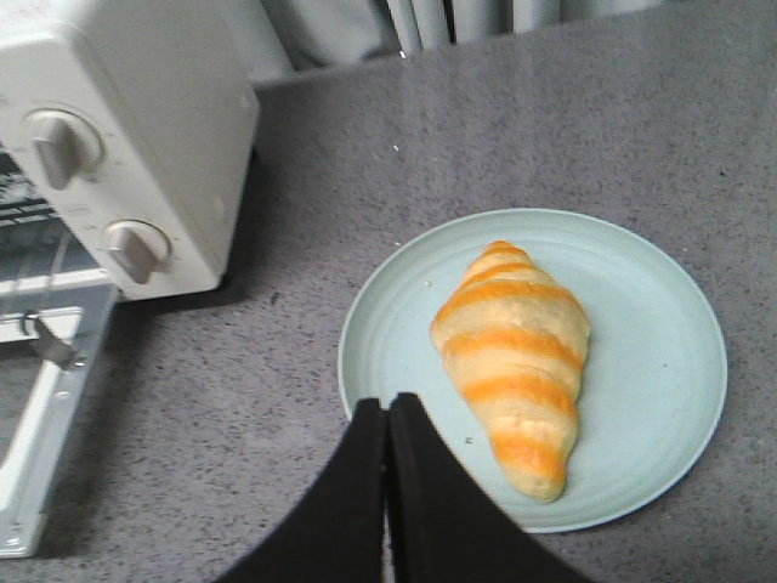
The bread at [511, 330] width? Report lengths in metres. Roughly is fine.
0.07 m
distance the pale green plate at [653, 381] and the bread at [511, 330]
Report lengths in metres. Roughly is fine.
0.08 m
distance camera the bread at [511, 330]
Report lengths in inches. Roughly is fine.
12 in
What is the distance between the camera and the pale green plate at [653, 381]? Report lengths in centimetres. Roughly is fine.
31 cm
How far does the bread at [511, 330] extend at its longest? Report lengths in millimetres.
115 mm
